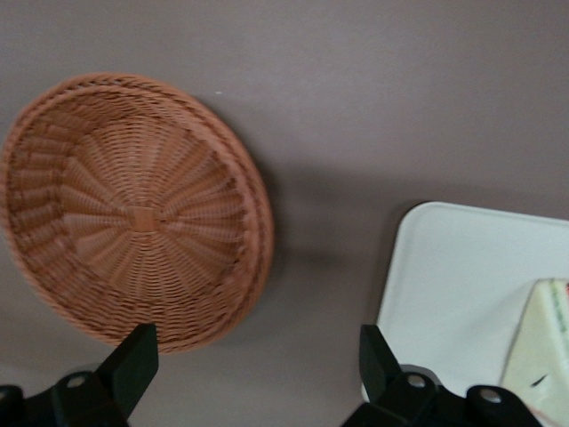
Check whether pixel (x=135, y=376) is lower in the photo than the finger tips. yes
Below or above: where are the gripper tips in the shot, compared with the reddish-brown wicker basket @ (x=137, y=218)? below
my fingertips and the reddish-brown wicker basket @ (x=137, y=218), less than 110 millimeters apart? no
